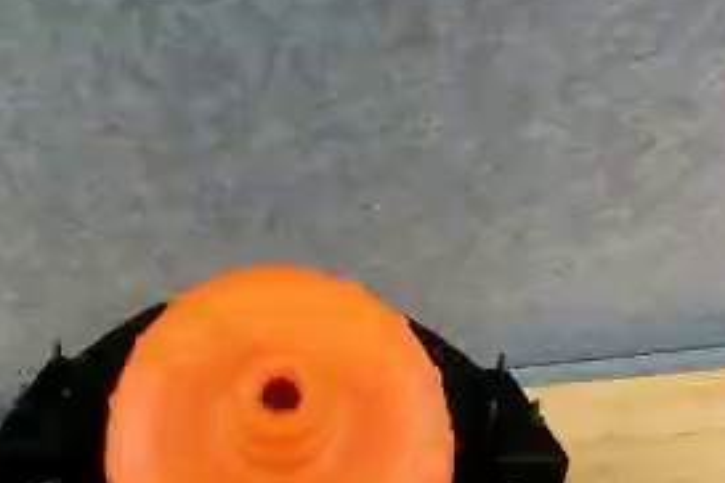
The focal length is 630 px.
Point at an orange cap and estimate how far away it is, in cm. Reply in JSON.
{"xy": [280, 441], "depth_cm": 11.1}
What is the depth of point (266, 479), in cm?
11.3
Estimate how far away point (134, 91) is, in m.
0.194
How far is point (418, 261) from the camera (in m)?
0.295
